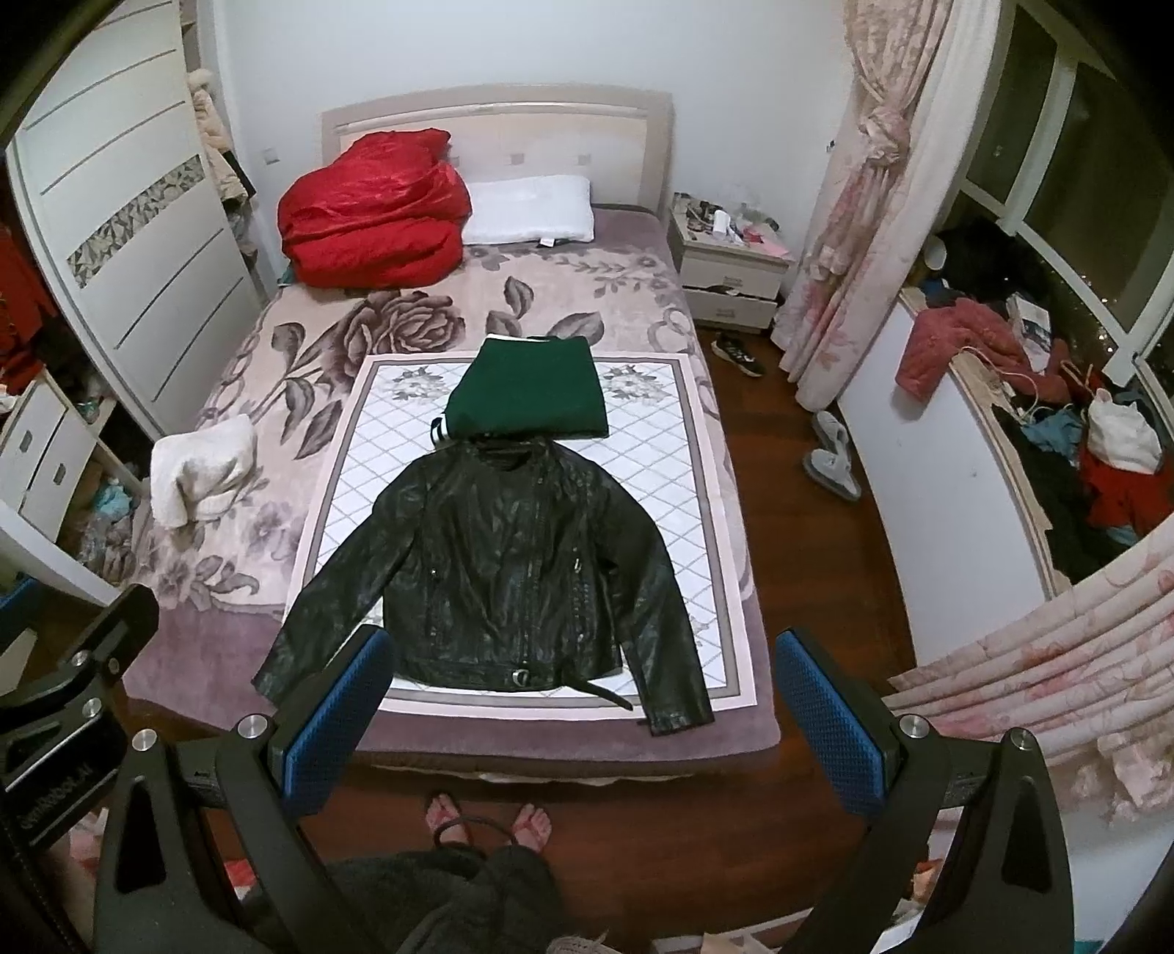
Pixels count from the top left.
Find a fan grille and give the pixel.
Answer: I can't see the fan grille here.
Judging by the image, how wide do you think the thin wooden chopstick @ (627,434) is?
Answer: I can't answer that: there isn't a thin wooden chopstick in the photo.
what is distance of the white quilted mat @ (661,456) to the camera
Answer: Roughly 0.906 meters from the viewpoint.
